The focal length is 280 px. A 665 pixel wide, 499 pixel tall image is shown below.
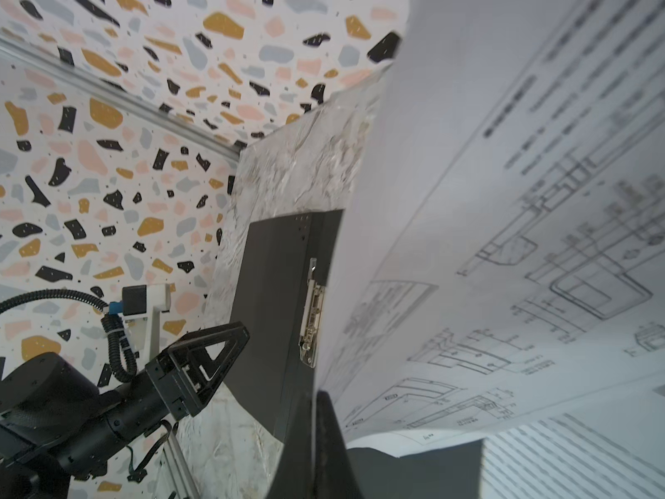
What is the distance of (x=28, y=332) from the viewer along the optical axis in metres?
0.540

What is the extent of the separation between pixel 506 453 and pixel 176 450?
721mm

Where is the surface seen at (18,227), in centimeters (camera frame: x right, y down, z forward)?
(-64.1, -4.3, 52.5)

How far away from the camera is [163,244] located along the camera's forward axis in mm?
694

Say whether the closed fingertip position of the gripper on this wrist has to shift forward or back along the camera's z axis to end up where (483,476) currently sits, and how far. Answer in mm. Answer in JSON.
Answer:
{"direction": "forward", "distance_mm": 121}

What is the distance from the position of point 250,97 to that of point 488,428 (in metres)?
0.603

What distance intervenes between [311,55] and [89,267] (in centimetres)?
63.5

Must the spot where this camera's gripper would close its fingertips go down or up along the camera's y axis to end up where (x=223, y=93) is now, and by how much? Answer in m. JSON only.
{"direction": "up", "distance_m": 0.349}

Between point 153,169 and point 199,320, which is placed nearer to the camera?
point 153,169

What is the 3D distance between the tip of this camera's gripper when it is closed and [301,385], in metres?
0.303

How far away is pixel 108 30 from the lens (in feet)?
1.439

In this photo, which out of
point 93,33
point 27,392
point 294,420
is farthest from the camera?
point 93,33

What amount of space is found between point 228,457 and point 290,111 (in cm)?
61.9

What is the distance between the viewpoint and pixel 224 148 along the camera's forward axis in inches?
29.90

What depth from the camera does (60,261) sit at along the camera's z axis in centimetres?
56.8

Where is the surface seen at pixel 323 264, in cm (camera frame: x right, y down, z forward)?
(-1.4, 1.9, 39.3)

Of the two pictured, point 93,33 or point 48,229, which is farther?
point 48,229

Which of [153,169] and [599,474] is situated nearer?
[599,474]

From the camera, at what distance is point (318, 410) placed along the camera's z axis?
82mm

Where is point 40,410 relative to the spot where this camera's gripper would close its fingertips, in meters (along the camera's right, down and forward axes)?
(-0.242, 0.079, 0.128)

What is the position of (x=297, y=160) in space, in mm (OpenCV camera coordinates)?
(-66, -155, 515)

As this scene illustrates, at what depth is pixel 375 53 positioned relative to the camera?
40.7 cm

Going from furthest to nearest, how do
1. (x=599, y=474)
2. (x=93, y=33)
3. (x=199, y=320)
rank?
(x=199, y=320), (x=93, y=33), (x=599, y=474)

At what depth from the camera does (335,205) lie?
0.405 meters

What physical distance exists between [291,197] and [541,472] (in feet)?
1.428

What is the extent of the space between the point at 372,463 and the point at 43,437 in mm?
299

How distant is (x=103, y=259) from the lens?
2.020 feet
